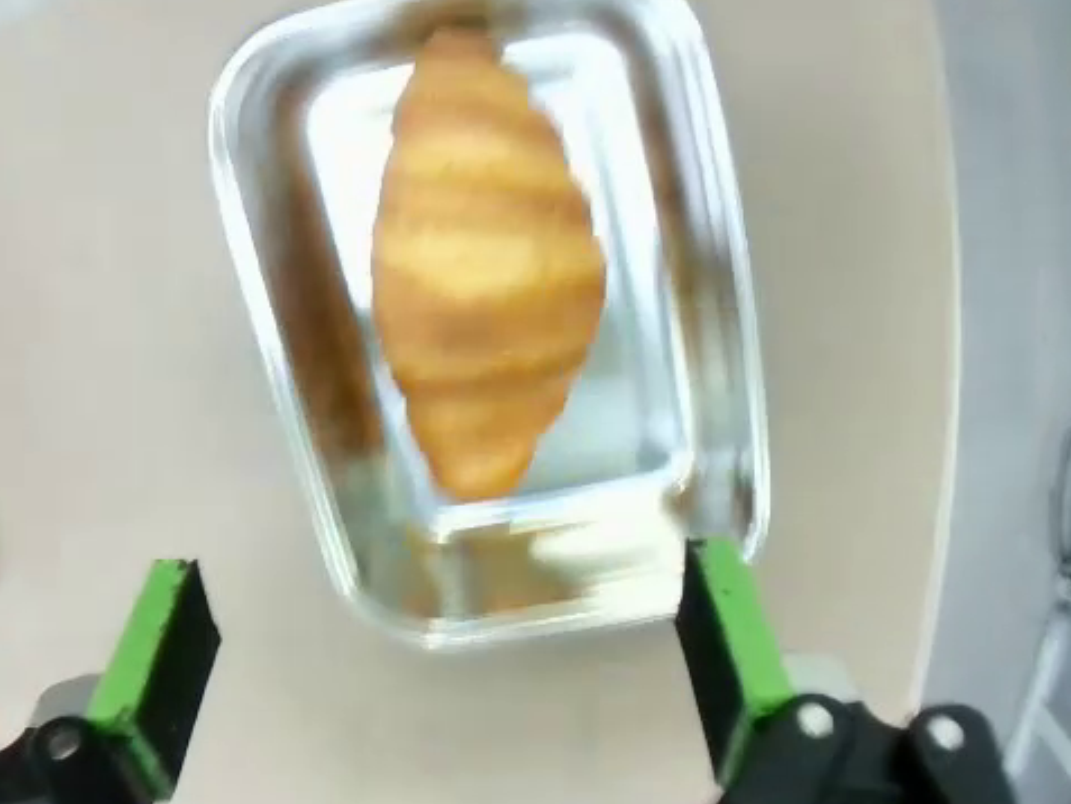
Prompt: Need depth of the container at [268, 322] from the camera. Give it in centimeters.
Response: 21.0

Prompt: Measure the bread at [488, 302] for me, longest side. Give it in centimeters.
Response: 13.9

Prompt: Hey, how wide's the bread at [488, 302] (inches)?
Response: 2.5

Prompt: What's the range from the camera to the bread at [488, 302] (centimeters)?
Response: 20.9

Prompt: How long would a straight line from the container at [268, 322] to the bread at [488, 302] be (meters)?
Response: 0.058

